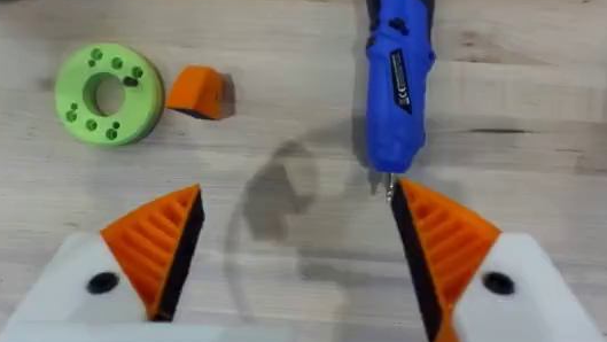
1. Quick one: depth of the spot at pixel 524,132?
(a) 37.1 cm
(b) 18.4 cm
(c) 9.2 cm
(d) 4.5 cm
(a) 37.1 cm
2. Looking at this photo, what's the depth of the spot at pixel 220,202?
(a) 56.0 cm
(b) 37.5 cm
(b) 37.5 cm
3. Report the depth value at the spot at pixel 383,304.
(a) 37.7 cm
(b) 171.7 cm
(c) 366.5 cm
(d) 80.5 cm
(a) 37.7 cm
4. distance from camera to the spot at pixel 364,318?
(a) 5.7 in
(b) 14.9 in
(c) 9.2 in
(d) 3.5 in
(b) 14.9 in
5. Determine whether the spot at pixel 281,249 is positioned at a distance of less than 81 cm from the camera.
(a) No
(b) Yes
(b) Yes
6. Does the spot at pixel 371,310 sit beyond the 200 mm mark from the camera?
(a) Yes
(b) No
(a) Yes
